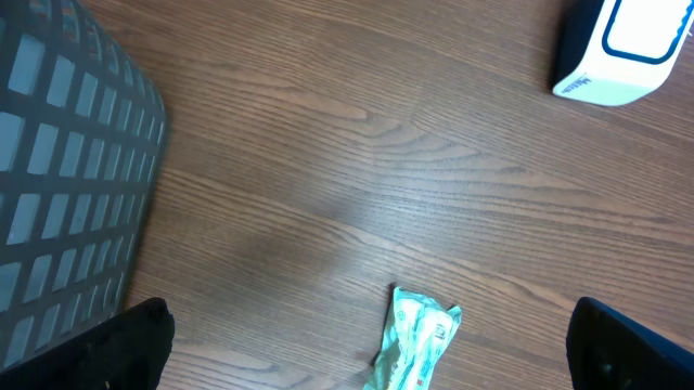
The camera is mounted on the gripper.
### Next: point 50,145 or point 333,132, which is closer to the camera?
I'd say point 50,145.

### what depth is point 550,353 at
Report lengths in mm.
Maybe 389 mm.

### I want to know how far point 344,309 is from the camera. Report lengths in mm.
Somewhere near 373 mm.

### distance from camera to point 112,161? Report lengths in mm.
The camera is 245 mm from point 112,161.

### Please report the distance between the lens and point 410,354. Report lengths in mm.
It's roughly 345 mm from the lens.

### Depth estimate for point 498,67, please. Report lengths in mm.
The camera is 392 mm from point 498,67.

### What distance separates point 50,145 from point 112,161? Report lengths in mm.
Estimated: 64 mm.

### What's the 3D distance point 550,353 to point 410,354? Report lengths in mm.
The distance is about 171 mm.

